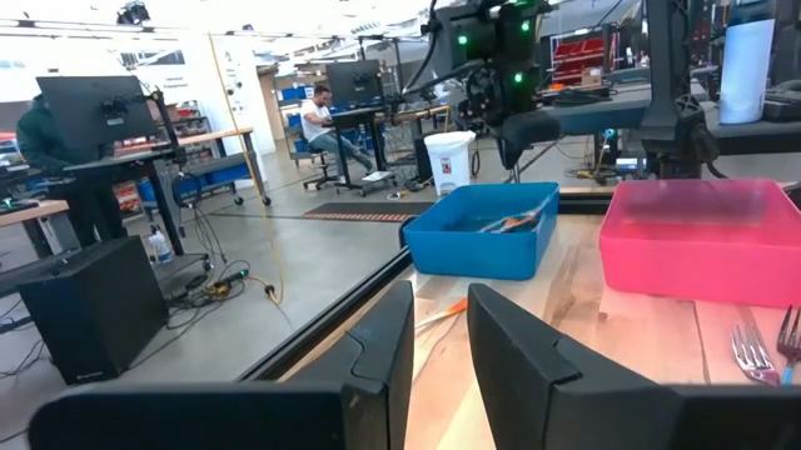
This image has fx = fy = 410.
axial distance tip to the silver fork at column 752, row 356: 18 centimeters.
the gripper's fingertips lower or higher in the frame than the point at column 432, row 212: Lower.
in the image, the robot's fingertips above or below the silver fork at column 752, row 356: Above.
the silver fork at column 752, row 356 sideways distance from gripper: Right: 28 centimeters.
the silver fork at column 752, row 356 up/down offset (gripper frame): Down: 16 centimeters.
